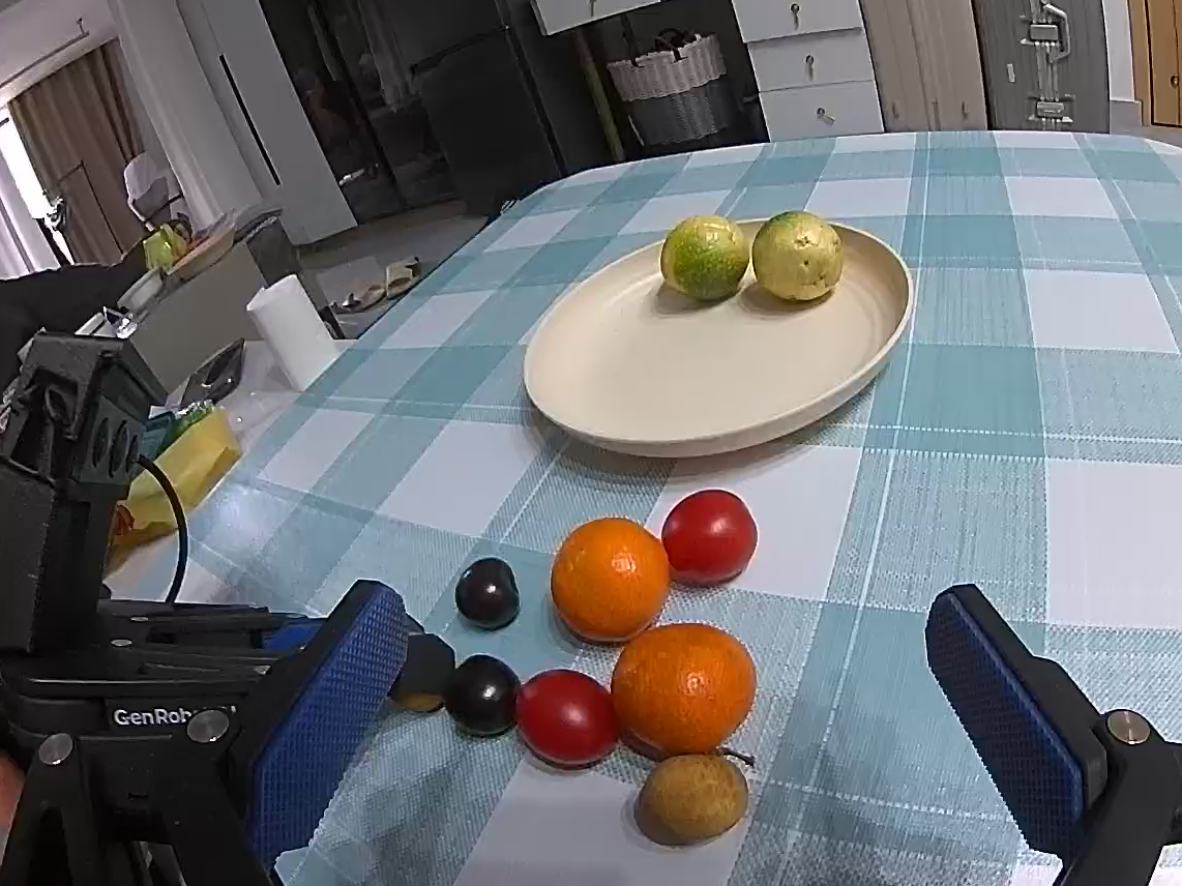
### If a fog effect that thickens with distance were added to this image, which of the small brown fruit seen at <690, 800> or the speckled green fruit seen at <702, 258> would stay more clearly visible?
the small brown fruit

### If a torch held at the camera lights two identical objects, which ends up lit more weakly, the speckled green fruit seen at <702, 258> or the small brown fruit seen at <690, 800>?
the speckled green fruit

